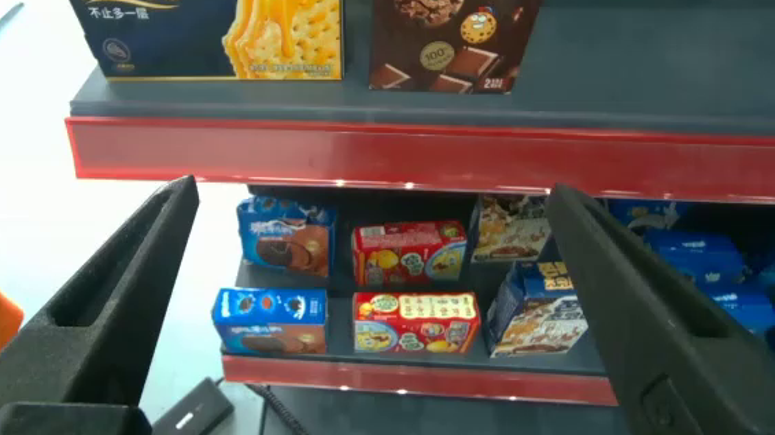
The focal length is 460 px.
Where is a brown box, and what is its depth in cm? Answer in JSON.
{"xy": [453, 14], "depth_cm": 23.3}
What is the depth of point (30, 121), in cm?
152.8
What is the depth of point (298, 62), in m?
0.271
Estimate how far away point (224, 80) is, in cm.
28.3
